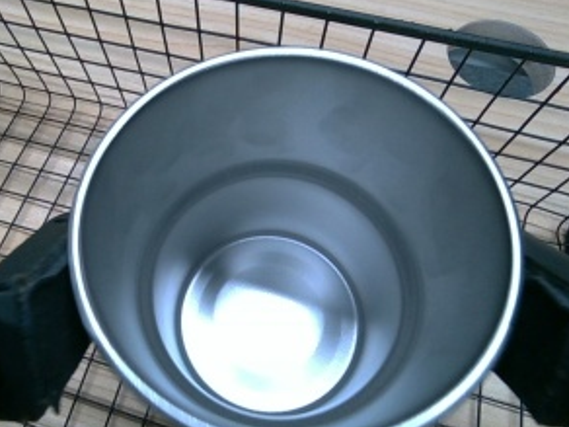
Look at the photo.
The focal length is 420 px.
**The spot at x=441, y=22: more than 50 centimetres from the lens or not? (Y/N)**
N

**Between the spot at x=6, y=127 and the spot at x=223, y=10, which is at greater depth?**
the spot at x=223, y=10

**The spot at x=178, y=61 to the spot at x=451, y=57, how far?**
13.2 centimetres

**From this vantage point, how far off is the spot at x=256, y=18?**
21.6 centimetres

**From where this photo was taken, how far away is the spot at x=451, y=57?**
21.5 centimetres

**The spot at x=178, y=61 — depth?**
20.3 centimetres

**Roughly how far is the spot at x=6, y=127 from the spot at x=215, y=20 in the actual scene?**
11.4 centimetres

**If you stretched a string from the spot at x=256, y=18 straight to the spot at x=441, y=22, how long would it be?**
9.3 centimetres

